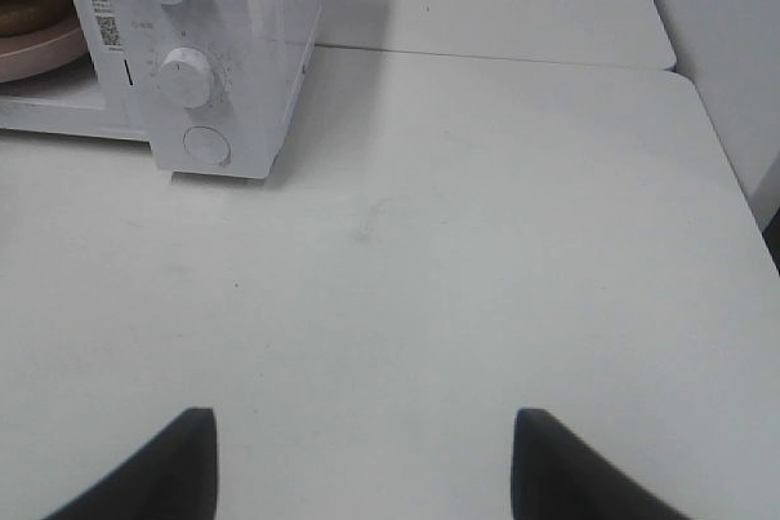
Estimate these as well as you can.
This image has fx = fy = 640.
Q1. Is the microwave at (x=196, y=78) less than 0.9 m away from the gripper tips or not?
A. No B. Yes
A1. B. Yes

